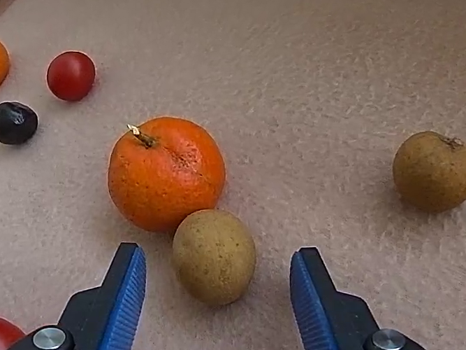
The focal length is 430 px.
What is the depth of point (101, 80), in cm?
21.2
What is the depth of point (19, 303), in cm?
15.4
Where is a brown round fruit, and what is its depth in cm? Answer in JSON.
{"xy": [433, 169], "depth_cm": 11.3}
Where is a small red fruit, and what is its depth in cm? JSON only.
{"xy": [72, 71], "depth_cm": 20.2}
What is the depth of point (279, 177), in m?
0.15
